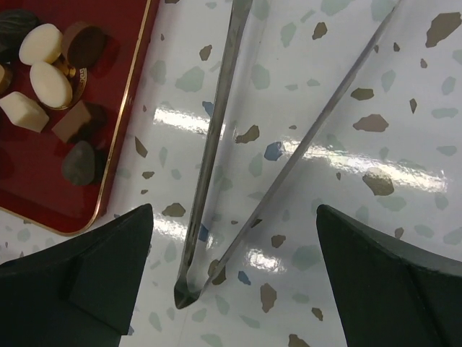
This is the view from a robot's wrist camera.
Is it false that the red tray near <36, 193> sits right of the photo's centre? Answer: Yes
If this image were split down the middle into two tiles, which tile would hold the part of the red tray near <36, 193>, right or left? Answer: Left
